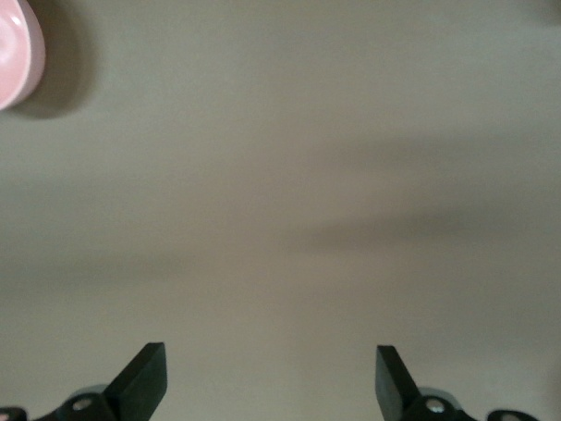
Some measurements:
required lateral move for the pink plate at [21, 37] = left
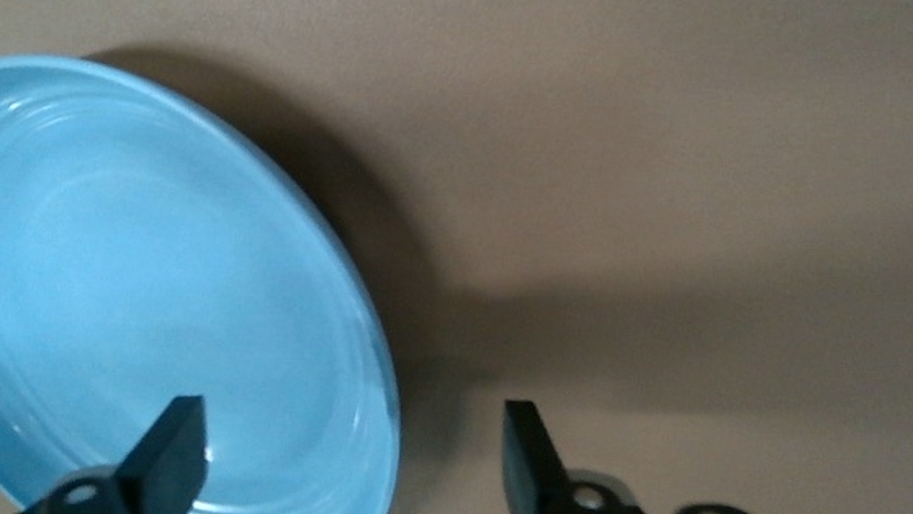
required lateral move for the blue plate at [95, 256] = left
